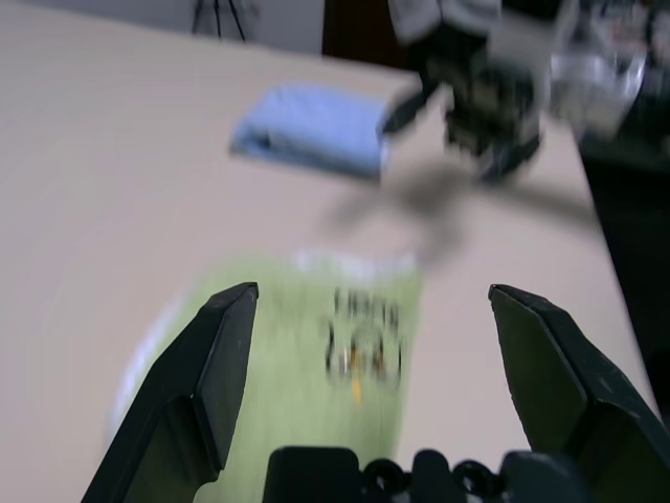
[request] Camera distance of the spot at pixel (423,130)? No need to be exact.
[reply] Maybe 56 cm.
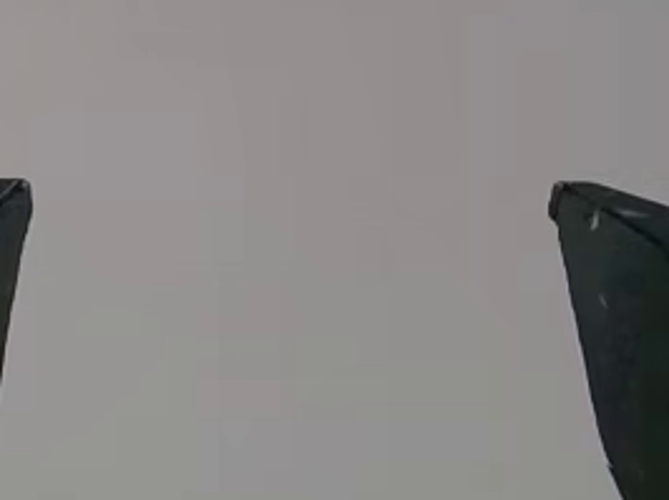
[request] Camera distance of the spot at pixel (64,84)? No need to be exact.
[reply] Maybe 31 cm.
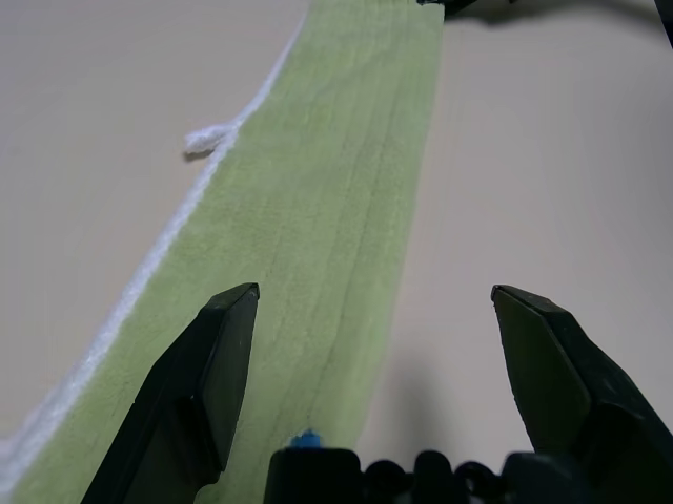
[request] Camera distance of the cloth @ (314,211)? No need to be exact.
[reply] Maybe 23 cm.
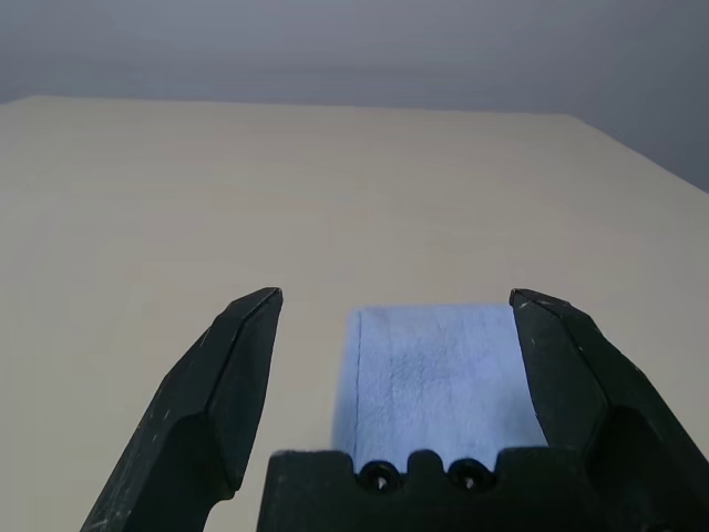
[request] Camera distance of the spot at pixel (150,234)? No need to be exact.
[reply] Maybe 39 cm.
